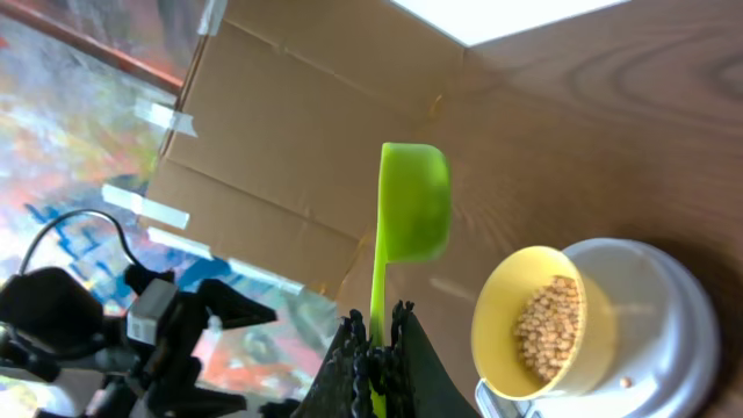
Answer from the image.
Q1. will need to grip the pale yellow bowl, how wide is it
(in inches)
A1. roughly 4.5 inches

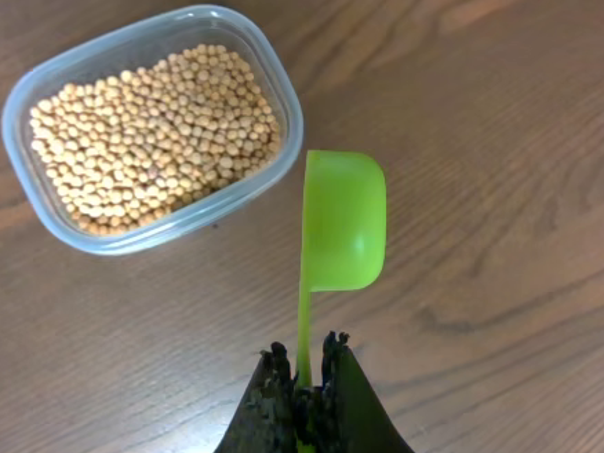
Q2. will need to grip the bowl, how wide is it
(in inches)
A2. roughly 6.2 inches

